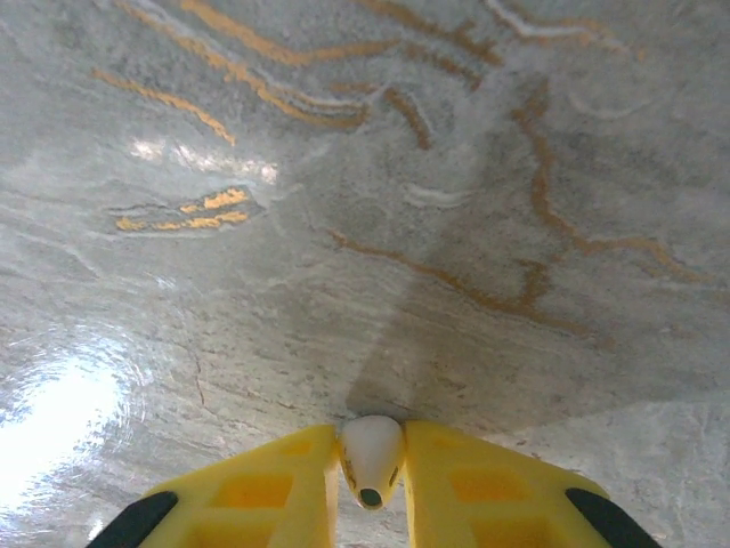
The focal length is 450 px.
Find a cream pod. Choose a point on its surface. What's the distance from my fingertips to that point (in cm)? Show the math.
Where the fingertips would meet: pixel (371, 443), depth ≈ 9.3 cm
Cream pod: pixel (371, 442), depth ≈ 8.3 cm
Forward = object depth - fingertip depth = 8.3 - 9.3 = -1.0 cm
Right of the fingertips ≈ 0.0 cm
Down from the fingertips ≈ -0.4 cm
Straight-line distance = sqrt(forward^2 + right^2 + down^2) = sqrt((-1.0)^2 + 0.0^2 + (-0.4)^2) = 1.1 cm
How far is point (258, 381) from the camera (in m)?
0.088
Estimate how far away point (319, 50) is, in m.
0.049
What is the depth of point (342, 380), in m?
0.085
